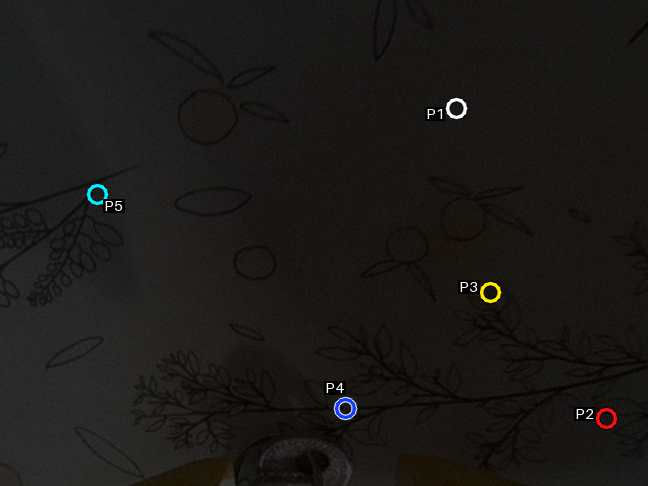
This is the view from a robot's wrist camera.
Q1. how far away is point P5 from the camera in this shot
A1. Approximately 95 millimeters

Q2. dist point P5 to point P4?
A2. Approximately 51 millimeters

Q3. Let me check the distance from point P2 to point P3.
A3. Approximately 29 millimeters

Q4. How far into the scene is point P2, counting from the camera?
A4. Approximately 102 millimeters

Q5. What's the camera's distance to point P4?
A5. Approximately 103 millimeters

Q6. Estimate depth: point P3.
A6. Approximately 97 millimeters

